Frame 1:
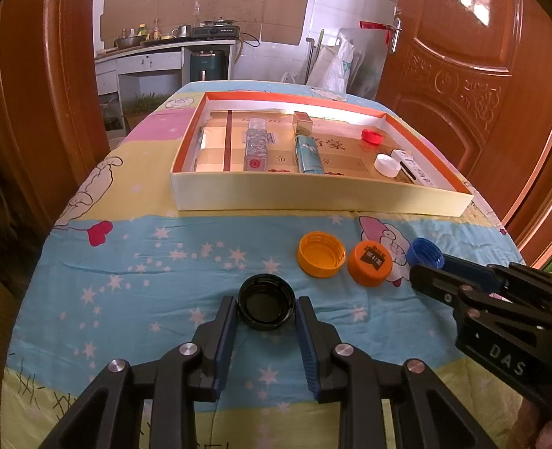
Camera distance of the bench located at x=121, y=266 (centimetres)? around 12.7 cm
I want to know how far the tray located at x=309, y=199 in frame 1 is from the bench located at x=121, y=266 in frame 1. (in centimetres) around 14.0 cm
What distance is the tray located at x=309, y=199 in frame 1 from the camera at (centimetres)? around 17.9 cm
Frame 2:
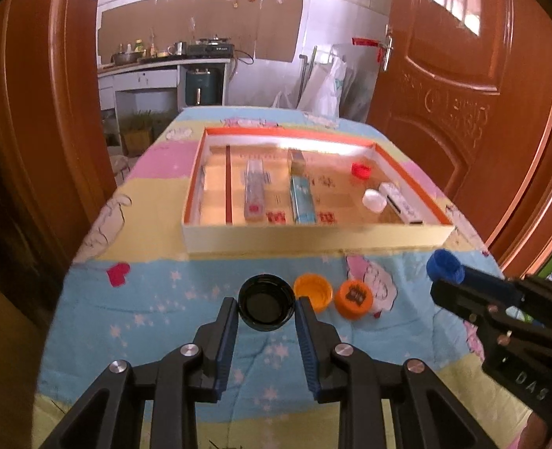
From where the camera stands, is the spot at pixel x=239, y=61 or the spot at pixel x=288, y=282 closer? the spot at pixel x=288, y=282
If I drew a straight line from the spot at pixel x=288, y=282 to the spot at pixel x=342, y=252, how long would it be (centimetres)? around 6.5 cm
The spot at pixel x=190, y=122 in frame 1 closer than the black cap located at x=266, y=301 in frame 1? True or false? false
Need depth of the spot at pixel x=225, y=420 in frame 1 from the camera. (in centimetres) around 8.0 cm
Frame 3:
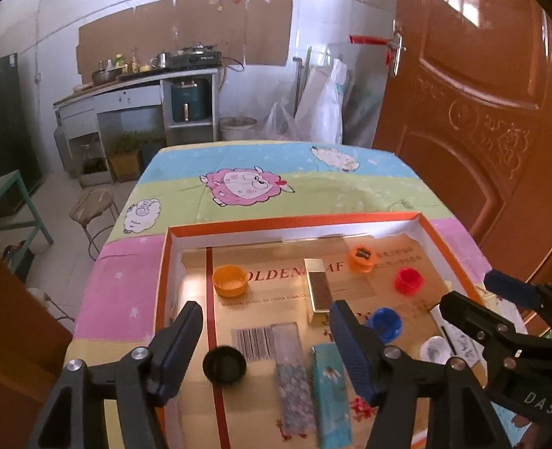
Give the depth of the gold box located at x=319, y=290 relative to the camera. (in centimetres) around 18.3 cm
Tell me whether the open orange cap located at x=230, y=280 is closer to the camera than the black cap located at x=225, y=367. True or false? false
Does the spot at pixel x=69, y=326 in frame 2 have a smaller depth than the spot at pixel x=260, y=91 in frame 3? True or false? true
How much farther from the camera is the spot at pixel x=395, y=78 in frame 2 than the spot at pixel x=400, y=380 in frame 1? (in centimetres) 74.3 cm
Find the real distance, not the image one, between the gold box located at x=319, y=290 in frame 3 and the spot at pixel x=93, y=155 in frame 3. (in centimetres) around 196.5 cm
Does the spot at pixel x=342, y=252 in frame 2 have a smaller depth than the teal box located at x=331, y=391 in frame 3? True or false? false
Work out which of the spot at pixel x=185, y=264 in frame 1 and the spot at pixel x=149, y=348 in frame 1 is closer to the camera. the spot at pixel x=149, y=348 in frame 1
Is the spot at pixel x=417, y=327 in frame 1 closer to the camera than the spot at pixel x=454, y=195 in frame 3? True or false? true
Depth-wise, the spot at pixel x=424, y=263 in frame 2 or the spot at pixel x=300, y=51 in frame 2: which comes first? the spot at pixel x=424, y=263 in frame 2
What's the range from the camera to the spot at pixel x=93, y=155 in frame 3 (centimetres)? around 139.3 cm
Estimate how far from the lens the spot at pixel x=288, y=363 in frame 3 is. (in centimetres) around 13.9 cm
